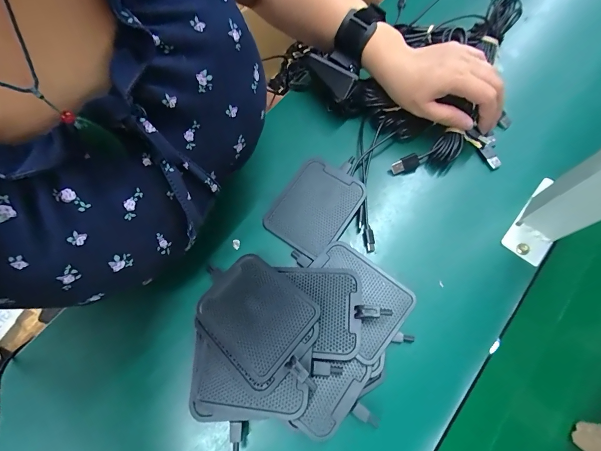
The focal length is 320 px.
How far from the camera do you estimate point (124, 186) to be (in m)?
0.20

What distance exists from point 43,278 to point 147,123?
110 millimetres

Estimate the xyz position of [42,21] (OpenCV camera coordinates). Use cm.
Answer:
(-12.0, -9.4, 14.6)

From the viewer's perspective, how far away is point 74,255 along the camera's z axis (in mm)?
186

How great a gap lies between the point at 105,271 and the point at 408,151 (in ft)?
1.05

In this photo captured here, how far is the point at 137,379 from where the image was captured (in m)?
0.33

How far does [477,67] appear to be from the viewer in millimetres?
318

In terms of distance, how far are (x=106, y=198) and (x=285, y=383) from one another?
0.19m

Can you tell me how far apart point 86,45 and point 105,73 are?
14 millimetres

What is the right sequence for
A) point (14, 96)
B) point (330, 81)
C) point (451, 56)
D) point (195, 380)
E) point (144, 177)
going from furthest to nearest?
point (330, 81) > point (451, 56) > point (195, 380) > point (144, 177) > point (14, 96)

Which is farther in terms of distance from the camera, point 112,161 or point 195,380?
point 195,380

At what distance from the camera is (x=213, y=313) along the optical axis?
29.5 cm

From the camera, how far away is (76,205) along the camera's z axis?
180mm

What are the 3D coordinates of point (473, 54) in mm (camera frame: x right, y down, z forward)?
(180, -177, 329)

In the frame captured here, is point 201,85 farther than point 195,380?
No

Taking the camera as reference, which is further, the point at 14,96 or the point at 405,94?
the point at 405,94

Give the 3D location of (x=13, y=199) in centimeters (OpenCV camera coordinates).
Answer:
(-14.6, -1.3, 16.1)

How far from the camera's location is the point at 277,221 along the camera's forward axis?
1.138 ft

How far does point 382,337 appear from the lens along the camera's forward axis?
280 millimetres

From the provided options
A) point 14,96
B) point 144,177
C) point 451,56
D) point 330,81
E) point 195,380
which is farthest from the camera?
point 330,81

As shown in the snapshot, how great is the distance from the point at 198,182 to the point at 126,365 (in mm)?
224

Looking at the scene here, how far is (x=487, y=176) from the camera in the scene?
361 millimetres
